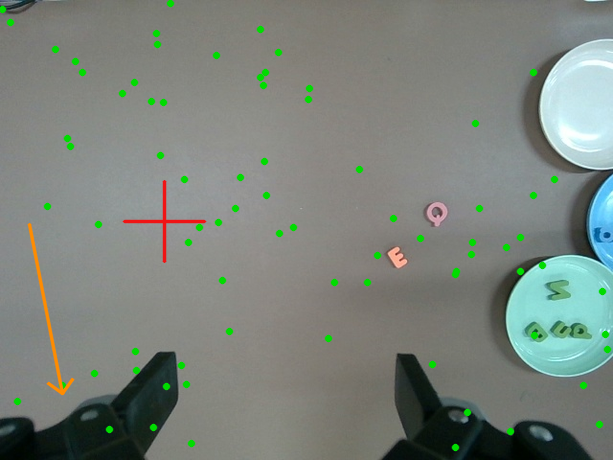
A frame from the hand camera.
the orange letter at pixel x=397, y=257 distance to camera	23.7 inches
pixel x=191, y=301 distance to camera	24.1 inches
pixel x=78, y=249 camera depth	23.8 inches
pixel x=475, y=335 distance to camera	24.4 inches
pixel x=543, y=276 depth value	23.9 inches
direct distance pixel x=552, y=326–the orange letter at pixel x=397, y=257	11.3 inches
